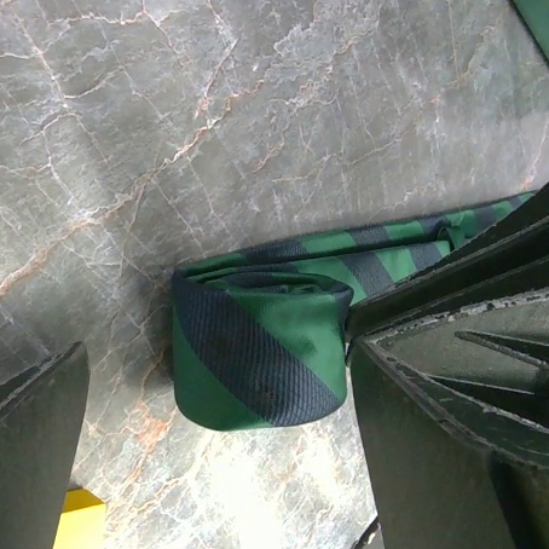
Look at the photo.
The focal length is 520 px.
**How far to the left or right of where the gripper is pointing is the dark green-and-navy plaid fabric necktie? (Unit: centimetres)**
1.3 right

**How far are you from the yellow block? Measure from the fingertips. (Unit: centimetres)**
5.9

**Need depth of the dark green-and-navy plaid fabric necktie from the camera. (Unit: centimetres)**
15.1

